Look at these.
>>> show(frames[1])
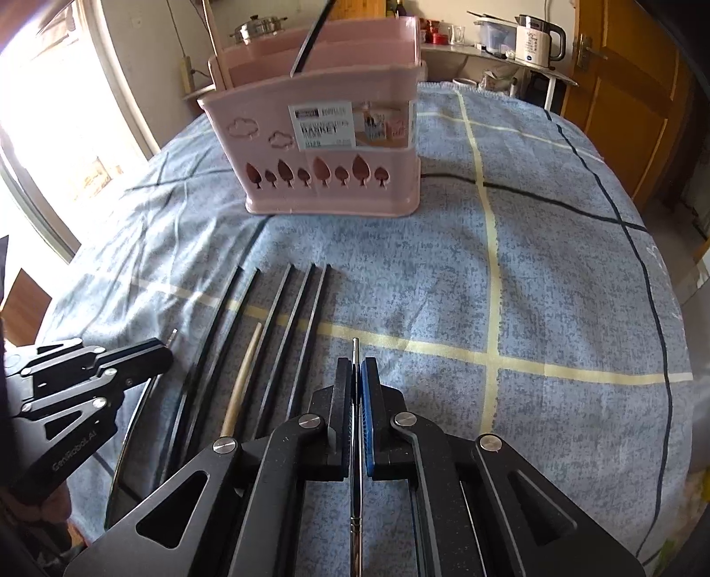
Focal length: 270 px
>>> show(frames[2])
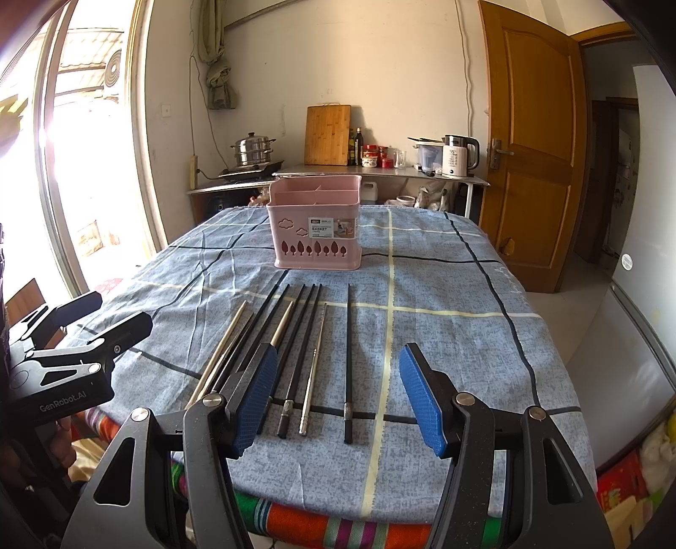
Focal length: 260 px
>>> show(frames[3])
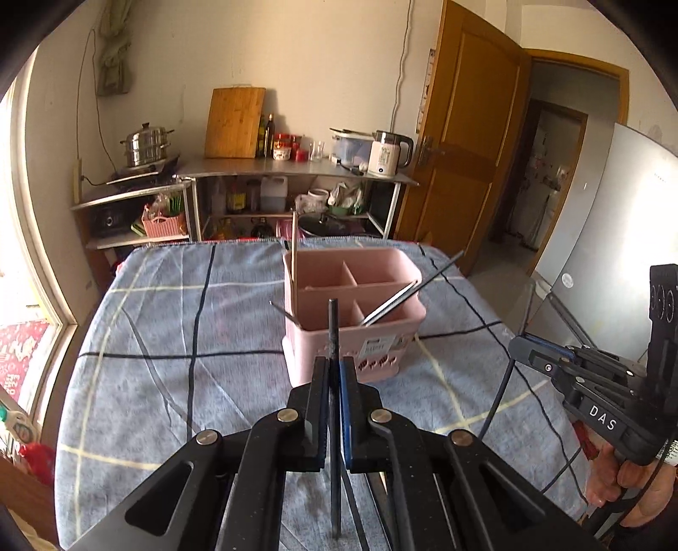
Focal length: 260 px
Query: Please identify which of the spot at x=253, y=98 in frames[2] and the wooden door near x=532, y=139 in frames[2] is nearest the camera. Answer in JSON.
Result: {"answer": "wooden door near x=532, y=139 in frames[2]"}
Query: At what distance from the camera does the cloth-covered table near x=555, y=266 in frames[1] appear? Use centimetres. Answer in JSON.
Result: {"answer_cm": 14.7}
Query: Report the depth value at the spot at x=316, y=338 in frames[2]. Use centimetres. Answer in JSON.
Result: {"answer_cm": 29.2}
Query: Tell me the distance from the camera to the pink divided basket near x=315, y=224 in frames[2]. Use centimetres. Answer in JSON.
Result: {"answer_cm": 39.4}
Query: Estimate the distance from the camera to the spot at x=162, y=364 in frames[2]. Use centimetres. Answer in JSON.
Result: {"answer_cm": 24.7}
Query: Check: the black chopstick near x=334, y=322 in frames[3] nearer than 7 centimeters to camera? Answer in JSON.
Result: {"answer": false}
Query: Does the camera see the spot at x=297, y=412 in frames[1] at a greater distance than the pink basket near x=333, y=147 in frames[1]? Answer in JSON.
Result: {"answer": false}
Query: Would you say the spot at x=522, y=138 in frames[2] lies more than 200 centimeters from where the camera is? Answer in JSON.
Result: {"answer": false}
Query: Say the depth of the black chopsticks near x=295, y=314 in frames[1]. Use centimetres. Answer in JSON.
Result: {"answer_cm": 15.5}
